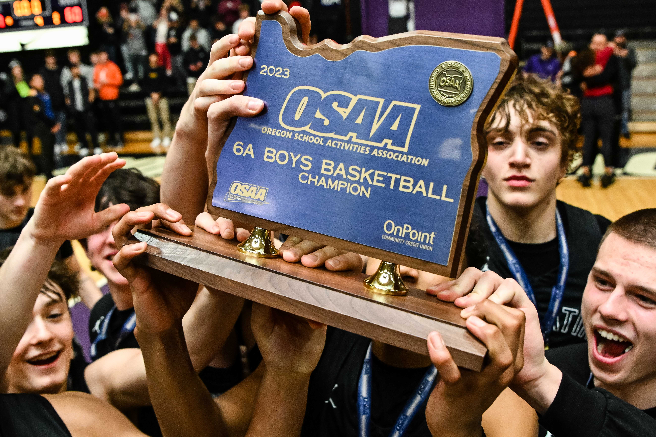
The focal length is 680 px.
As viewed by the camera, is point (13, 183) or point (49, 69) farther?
point (49, 69)

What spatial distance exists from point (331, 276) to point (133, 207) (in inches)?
56.0

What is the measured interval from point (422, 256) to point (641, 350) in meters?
0.81

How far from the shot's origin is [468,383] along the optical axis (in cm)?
125

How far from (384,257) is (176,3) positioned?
13.9 metres

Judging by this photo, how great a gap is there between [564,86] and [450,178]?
9.08 metres

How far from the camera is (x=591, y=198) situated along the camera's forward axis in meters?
8.61

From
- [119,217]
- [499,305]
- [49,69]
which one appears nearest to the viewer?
[499,305]

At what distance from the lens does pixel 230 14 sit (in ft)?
44.4

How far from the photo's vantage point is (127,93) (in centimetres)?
1472

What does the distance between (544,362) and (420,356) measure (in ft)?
1.53

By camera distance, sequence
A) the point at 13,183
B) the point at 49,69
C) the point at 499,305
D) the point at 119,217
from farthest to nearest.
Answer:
the point at 49,69 → the point at 13,183 → the point at 119,217 → the point at 499,305

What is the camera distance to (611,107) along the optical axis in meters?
8.95

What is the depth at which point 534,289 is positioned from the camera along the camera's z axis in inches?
106

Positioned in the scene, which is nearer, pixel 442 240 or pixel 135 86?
pixel 442 240

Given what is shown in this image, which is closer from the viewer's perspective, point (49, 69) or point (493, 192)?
point (493, 192)

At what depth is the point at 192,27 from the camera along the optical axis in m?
13.5

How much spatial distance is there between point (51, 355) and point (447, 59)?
1.67m

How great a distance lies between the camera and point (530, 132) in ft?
8.89

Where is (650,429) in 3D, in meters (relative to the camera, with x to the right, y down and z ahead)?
(0.66, 0.43, 1.41)

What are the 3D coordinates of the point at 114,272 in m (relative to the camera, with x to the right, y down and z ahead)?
(-0.82, 0.21, 2.59)

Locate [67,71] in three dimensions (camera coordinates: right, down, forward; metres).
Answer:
(-4.98, -2.82, 12.98)

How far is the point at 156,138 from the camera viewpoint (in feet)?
43.8
